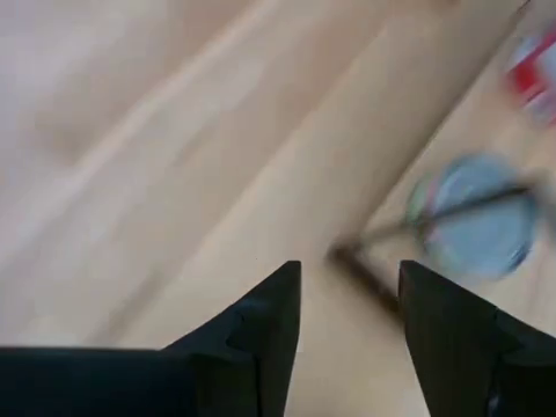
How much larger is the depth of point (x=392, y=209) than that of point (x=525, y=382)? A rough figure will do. 227 millimeters
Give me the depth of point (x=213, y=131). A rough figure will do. 286 millimeters
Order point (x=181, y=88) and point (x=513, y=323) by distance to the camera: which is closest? Point (x=513, y=323)
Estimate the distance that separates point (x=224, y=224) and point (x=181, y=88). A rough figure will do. 107 millimeters
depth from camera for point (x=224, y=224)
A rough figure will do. 273 millimeters
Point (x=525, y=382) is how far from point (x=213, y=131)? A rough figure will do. 265 millimeters
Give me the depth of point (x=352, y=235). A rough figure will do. 299 millimeters
